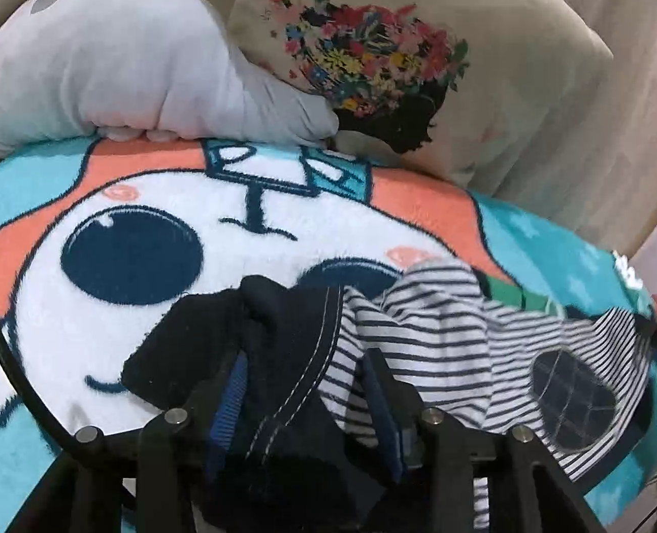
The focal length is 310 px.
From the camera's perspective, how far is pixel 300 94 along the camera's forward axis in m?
0.267

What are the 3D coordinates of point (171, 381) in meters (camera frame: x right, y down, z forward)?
(-0.061, 0.045, 0.106)

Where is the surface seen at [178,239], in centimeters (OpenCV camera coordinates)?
(-9.7, -1.8, 18.7)

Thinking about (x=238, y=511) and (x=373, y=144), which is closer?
(x=238, y=511)

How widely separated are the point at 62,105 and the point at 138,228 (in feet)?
0.588

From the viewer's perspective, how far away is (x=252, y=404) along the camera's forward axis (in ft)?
0.336

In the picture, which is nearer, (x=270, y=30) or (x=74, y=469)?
(x=74, y=469)

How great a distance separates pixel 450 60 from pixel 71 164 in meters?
0.359

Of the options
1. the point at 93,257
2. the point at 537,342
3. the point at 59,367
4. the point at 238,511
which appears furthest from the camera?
the point at 537,342

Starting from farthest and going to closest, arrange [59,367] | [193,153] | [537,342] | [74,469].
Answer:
[193,153] → [537,342] → [59,367] → [74,469]

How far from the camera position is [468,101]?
237mm

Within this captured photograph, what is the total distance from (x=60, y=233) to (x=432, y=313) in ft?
0.800

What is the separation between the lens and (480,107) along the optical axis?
243 millimetres

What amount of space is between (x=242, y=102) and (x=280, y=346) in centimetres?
23.4

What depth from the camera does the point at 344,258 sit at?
0.697ft

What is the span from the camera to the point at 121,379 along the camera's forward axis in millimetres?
107

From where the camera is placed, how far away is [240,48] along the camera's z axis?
0.803ft

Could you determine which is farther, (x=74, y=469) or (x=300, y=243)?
(x=300, y=243)

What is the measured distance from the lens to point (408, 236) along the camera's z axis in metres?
0.249

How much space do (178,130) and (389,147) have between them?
21.3 cm

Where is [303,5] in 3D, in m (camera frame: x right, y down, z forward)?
(-0.015, -0.213, 0.187)

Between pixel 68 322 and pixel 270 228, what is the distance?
146 millimetres

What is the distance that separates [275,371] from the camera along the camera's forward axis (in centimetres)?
11.0
